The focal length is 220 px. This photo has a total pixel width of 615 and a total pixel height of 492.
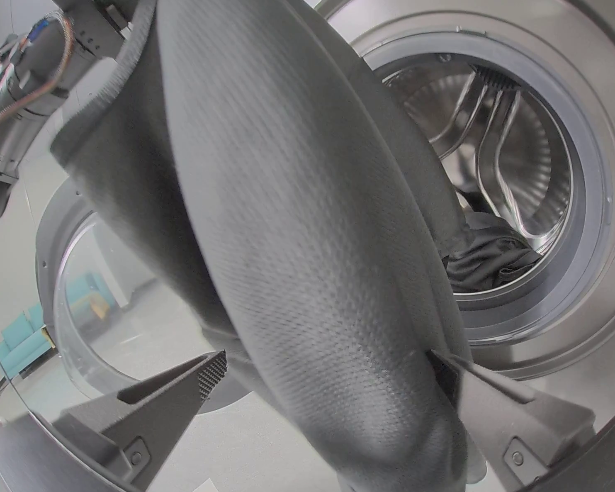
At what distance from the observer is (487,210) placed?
34.6 cm

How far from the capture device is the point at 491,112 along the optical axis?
0.276m

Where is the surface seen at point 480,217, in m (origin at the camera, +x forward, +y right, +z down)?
(0.283, 0.277, -0.045)

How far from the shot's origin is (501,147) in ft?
0.951

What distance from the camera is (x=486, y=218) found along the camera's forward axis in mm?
273

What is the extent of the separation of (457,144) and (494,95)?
0.123m

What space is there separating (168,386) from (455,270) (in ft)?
1.164

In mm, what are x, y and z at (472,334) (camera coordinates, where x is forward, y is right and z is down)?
(204, 195, 108)

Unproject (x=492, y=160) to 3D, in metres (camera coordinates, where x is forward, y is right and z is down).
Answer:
(0.310, 0.351, -0.165)

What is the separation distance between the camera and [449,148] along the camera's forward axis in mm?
355

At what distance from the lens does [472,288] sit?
0.827 ft

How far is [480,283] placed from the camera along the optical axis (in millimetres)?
243

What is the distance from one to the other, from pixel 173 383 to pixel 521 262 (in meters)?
0.334

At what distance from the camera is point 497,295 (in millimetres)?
211

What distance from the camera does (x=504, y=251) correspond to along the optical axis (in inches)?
8.32
